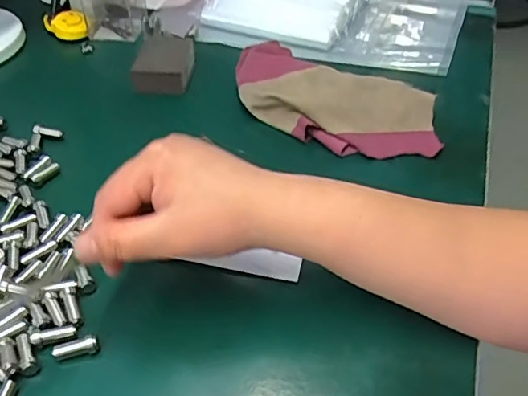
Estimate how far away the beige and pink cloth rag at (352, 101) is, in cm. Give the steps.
Opposite edges: (235, 76), (440, 141)
Real size ~ 18.6 cm
Size in pixels = sqrt((440 - 235)**2 + (141 - 76)**2) = 215 px
Focal length ~ 520 px
Distance = focal length * real size / size in pixels = 520 * 18.6 / 215 = 45.0 cm
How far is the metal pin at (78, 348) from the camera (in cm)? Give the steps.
Opposite edges: (51, 353), (98, 343)
Real size ~ 2.9 cm
Size in pixels = sqrt((98 - 51)**2 + (353 - 343)**2) = 48 px
Distance = focal length * real size / size in pixels = 520 * 2.9 / 48 = 31.4 cm
